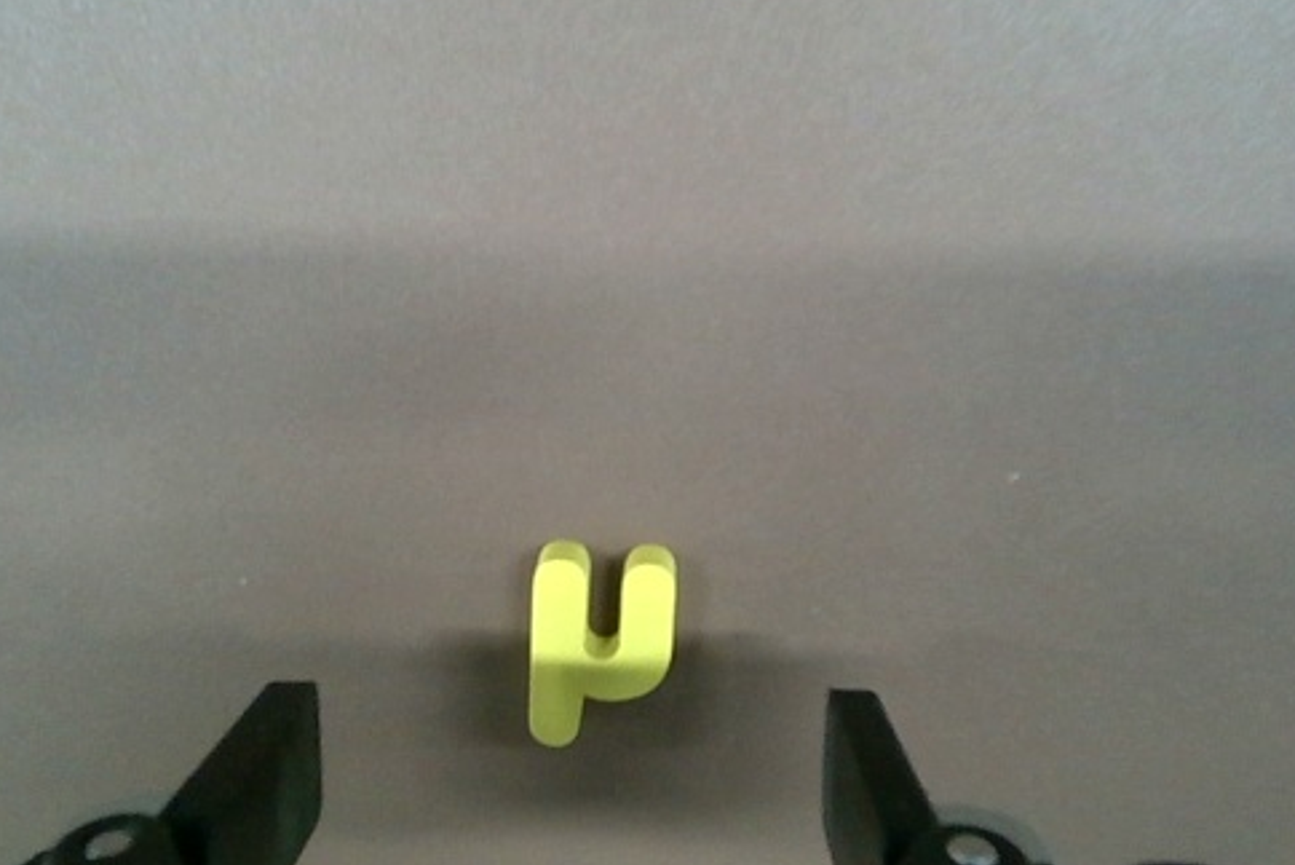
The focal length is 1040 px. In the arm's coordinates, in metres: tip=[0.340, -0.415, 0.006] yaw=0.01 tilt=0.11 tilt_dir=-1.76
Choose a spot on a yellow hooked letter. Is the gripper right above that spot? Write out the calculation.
Yellow hooked letter: at (592, 644)
Where the gripper would land: (575, 728)
Error right in the image ≈ 0.003 m
Error up in the image ≈ 0.014 m
Image right, in the arm's axes = (cos(yaw), sin(yaw)) = (cos(0.01), sin(0.01)) = (1.000, 0.010)
Image up, in the arm's axes = (-sin(yaw), cos(yaw)) = (-0.010, 1.000)
Move = error right · image right + error up · image up = 0.003 · (1.000, 0.010) + 0.014 · (-0.010, 1.000) = (0.003, 0.014) m
Goal = tip + move = (0.340, -0.415) + (0.003, 0.014) = (0.343, -0.401) m
Length of the move = √(0.003² + 0.014²) = 0.014 m
Lined up (within 0.02 m)? 0.014 < 0.02, so yes
